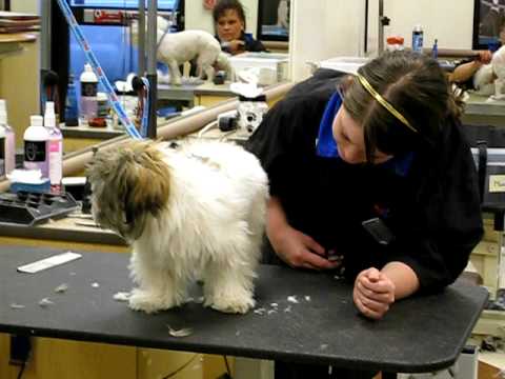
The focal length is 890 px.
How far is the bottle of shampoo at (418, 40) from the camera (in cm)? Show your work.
Endpoints: (417, 25), (417, 51)
Actual span: about 14.3 cm
Apparent span = 51 - 25 = 26 px
Depth = focal length * actual span / apparent span = 890 * 14.3 / 26 = 489.5 cm
